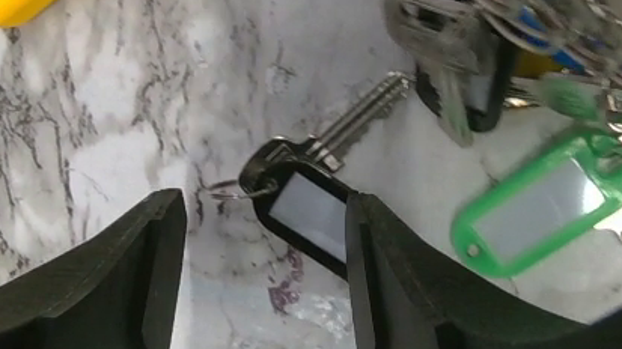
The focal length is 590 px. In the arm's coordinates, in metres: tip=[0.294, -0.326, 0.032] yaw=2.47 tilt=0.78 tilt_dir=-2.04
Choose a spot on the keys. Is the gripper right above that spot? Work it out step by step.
Keys: pixel (467, 72)
Spot straight below the gripper: (272, 198)
Error right in the picture ≈ 0.047 m
Error up in the picture ≈ 0.034 m
Picture right, in the arm's axes = (cos(yaw), sin(yaw)) = (cos(2.47), sin(2.47)) = (-0.783, 0.622)
Picture up, in the arm's axes = (-sin(yaw), cos(yaw)) = (-0.622, -0.783)
Move = error right × picture right + error up × picture up = 0.047 × (-0.783, 0.622) + 0.034 × (-0.622, -0.783) = (-0.058, 0.003) m
Goal = tip + move = (0.294, -0.326) + (-0.058, 0.003) = (0.236, -0.323) m
Distance to move = √((-0.058)² + 0.003²) = 0.058 m
Lined up (within 0.02 m)? 0.058 ≥ 0.02, so no
